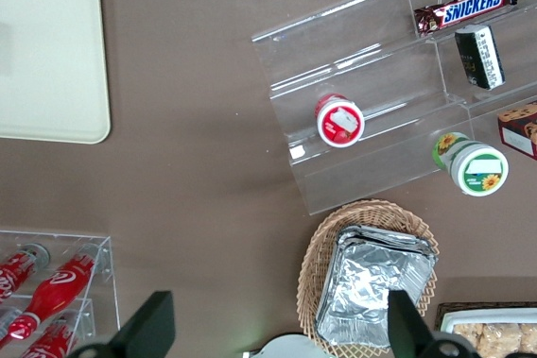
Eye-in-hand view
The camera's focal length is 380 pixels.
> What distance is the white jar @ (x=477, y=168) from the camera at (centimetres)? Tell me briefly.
The camera is separated from the white jar @ (x=477, y=168) by 37.8 cm.
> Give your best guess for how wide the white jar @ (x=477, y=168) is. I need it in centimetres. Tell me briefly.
The real width of the white jar @ (x=477, y=168) is roughly 4.9 cm.
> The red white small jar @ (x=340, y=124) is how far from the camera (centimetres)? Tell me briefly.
In camera coordinates, the red white small jar @ (x=340, y=124) has a depth of 41.7 cm.
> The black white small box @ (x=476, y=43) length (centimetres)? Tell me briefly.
The longest side of the black white small box @ (x=476, y=43) is approximately 7.7 cm.
